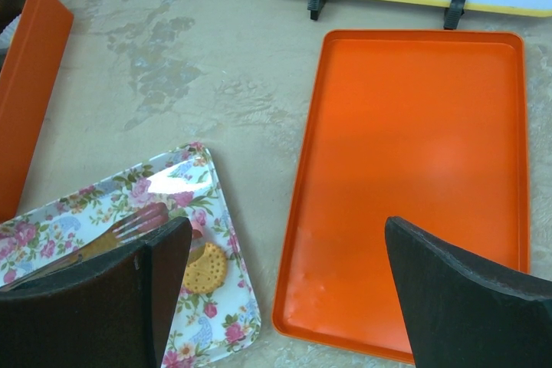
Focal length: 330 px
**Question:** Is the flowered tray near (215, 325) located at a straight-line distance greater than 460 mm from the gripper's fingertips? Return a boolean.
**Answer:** False

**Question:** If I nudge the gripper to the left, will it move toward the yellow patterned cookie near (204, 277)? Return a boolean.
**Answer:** True

